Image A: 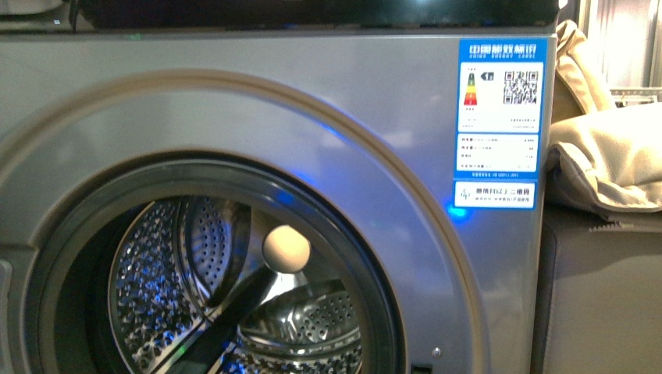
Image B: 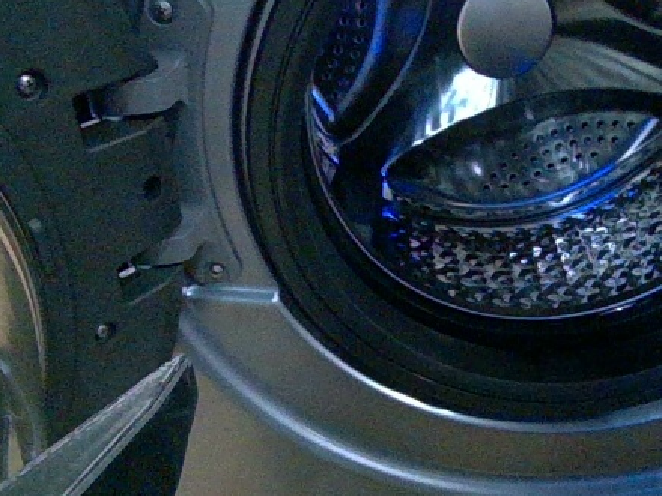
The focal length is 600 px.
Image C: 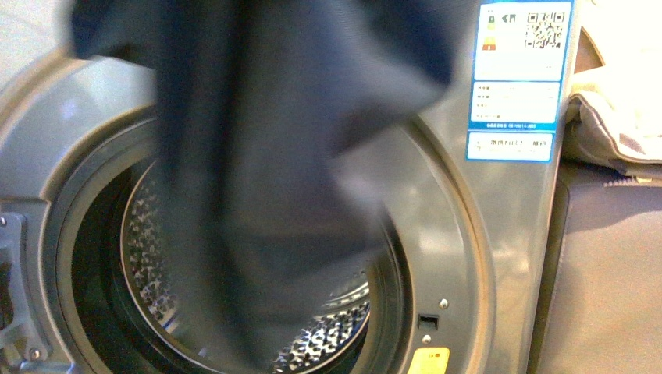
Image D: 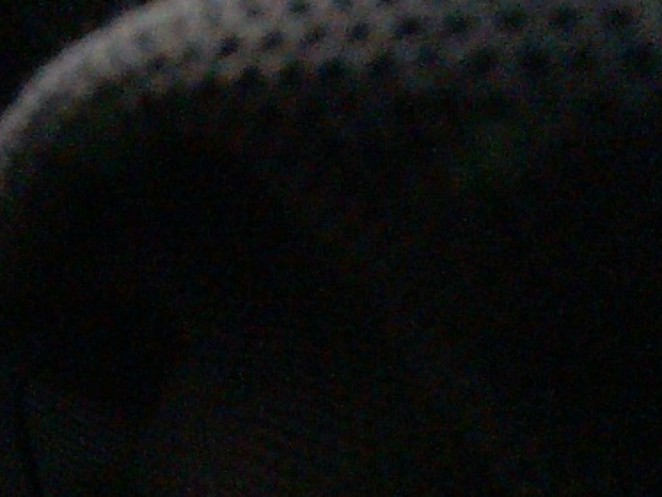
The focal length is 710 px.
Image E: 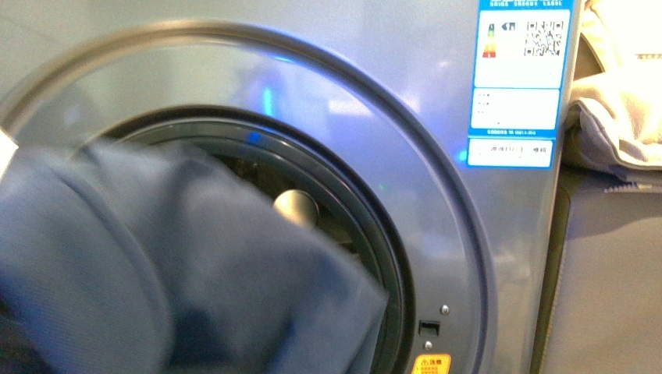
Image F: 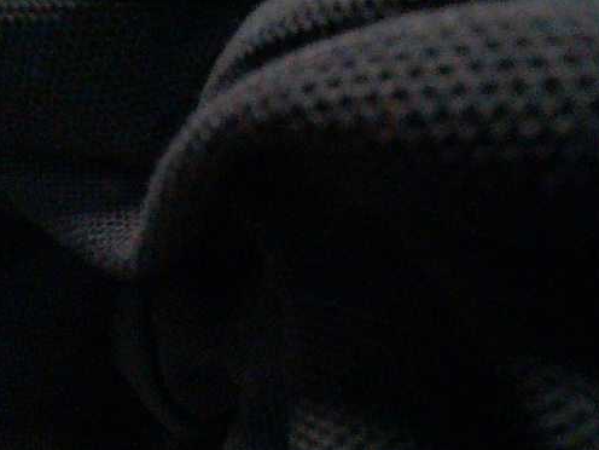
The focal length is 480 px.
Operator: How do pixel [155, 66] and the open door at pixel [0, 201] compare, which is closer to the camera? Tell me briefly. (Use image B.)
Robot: The closer one is the open door at pixel [0, 201].
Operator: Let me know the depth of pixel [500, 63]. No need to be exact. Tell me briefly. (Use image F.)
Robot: Close to 4 centimetres.
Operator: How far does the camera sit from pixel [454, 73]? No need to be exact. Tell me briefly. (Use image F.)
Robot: About 4 centimetres from the camera.
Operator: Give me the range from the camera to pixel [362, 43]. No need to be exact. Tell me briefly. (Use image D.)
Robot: Maybe 5 centimetres.
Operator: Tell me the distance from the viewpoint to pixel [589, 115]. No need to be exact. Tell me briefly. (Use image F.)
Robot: About 4 centimetres from the camera.
